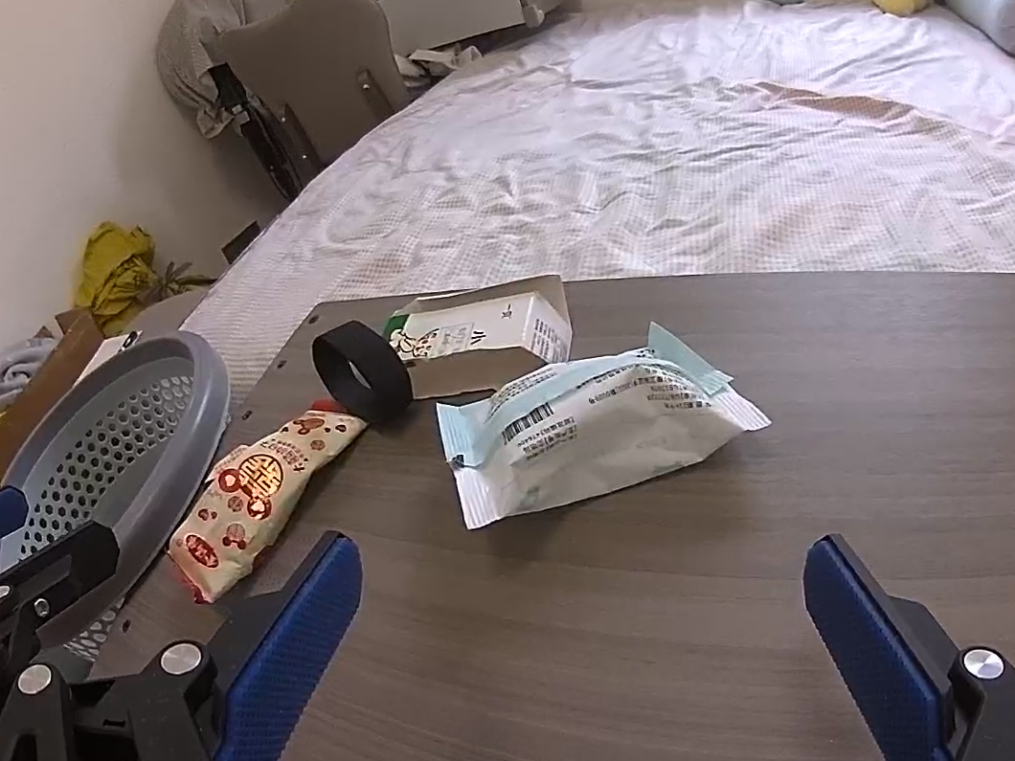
(1) If the plastic-wrapped packet near x=575, y=430 slides right in the image, does the sideways gap between it and the red-and-cream snack packet near x=256, y=486 get smaller?
Solution: no
(2) Switching this landscape shot to portrait by rotating it 90 degrees to the right, is the plastic-wrapped packet near x=575, y=430 above or below the red-and-cream snack packet near x=256, y=486?
Solution: below
